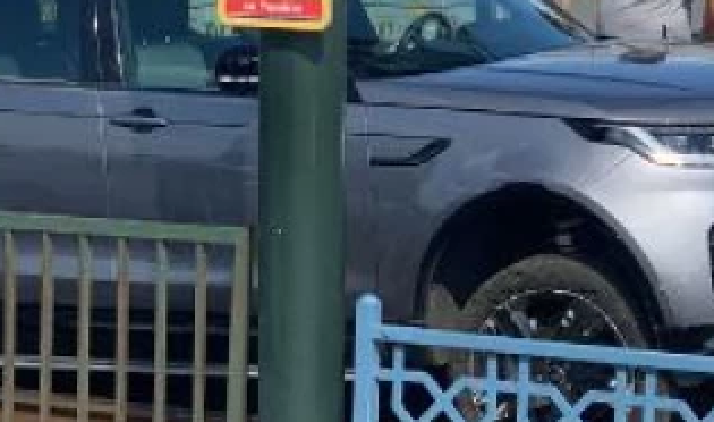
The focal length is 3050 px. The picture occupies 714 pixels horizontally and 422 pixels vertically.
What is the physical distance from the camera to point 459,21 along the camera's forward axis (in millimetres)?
10516

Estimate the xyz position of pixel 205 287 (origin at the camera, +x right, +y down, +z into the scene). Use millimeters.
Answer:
(-440, 220, 8831)

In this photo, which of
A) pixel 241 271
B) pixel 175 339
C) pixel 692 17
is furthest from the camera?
pixel 692 17

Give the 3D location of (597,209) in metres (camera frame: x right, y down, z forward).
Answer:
(0.74, 0.00, 9.40)

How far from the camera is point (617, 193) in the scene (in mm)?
9385

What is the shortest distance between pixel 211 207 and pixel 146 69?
607 millimetres

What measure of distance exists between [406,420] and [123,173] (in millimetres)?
2398

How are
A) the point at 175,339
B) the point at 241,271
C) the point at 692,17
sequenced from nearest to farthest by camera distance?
1. the point at 241,271
2. the point at 175,339
3. the point at 692,17

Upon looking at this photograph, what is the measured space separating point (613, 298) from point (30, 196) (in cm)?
220

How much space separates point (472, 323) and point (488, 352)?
1555 millimetres

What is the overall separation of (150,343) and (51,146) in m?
0.77

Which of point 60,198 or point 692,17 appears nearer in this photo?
point 60,198

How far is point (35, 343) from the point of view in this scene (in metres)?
10.5

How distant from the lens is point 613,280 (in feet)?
31.2

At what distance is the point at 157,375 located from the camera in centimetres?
883

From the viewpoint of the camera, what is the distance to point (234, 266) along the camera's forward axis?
28.7 feet

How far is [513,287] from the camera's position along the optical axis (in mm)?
9576

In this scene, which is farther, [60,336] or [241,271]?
[60,336]

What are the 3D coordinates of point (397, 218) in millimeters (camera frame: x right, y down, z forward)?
(131, 25, 9802)

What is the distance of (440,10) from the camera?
34.5 ft

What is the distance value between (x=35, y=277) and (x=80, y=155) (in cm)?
50

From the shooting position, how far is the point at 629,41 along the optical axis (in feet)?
36.2
